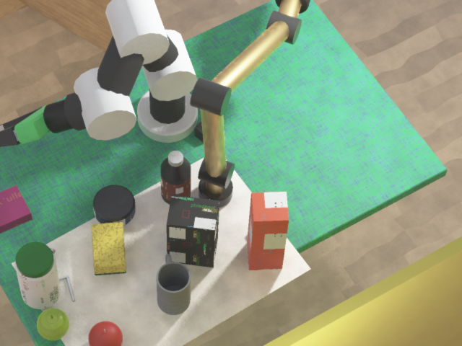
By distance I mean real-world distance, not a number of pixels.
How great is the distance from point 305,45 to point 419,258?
87.9 centimetres

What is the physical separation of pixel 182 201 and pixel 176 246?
0.102 m

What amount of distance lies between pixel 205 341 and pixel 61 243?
0.861 meters

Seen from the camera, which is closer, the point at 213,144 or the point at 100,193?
the point at 213,144

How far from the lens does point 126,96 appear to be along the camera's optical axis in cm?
263.8

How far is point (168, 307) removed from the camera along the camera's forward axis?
2.667 meters

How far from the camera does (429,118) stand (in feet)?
12.809

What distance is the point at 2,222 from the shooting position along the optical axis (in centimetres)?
275.8

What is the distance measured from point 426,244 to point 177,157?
1188 millimetres

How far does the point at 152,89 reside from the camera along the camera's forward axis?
2.725m

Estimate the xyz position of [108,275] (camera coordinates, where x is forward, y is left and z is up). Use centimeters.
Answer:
(273.4, 24.3, -20.4)

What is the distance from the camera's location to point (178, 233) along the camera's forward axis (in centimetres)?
264.3

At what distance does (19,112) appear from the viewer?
12.703 feet

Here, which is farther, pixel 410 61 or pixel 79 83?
pixel 410 61

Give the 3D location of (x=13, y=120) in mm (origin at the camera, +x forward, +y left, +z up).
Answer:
(2804, 443, 106)

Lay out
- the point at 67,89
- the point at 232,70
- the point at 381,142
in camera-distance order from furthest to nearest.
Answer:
the point at 67,89, the point at 381,142, the point at 232,70

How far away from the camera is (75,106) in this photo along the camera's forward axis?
2.645 meters
